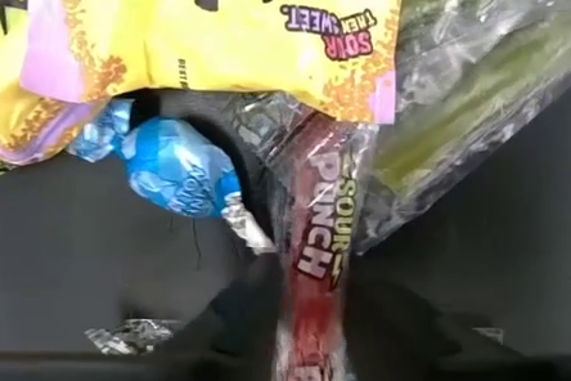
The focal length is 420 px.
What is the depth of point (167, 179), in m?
0.092
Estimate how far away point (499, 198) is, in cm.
9.8
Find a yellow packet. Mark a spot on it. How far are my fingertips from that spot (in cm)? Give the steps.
Where the fingertips would meet: at (308, 278), depth ~ 11.0 cm
Yellow packet: at (198, 28), depth ~ 7.4 cm
Forward = object depth - fingertip depth = 7.4 - 11.0 = -3.6 cm
Right of the fingertips ~ -2.3 cm
Down from the fingertips ~ -5.0 cm
Distance = sqrt(forward**2 + right**2 + down**2) = sqrt((-3.6)**2 + (-2.3)**2 + (-5.0)**2) = 6.6 cm
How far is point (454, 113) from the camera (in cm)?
8.6
